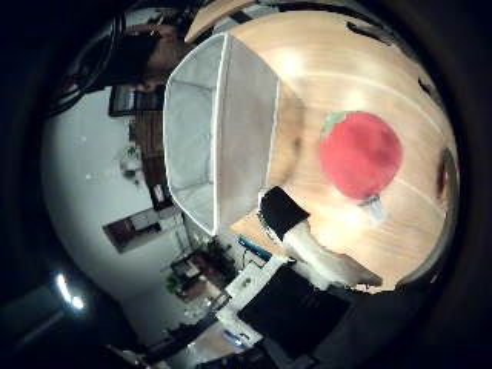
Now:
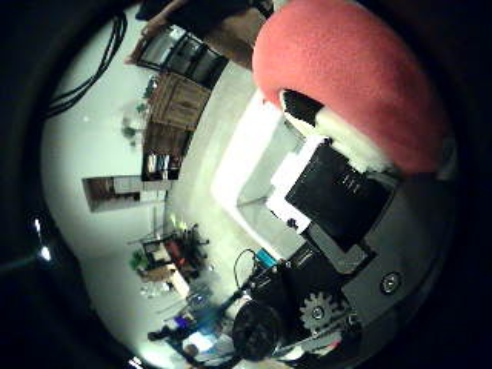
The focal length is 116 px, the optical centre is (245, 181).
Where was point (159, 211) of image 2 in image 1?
[181, 233]
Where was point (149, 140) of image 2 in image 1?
[149, 174]
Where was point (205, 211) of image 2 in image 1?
hidden
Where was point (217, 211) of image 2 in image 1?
hidden
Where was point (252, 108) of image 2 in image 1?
hidden
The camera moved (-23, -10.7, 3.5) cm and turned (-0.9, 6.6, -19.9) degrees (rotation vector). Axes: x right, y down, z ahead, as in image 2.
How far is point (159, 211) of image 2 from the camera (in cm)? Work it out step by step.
In image 1: (181, 233)
Lens distortion: too large to triangulate
Depth ≈ 280.9 cm
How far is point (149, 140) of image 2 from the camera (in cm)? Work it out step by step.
In image 1: (149, 174)
Lens distortion: too large to triangulate
Depth ≈ 144.9 cm
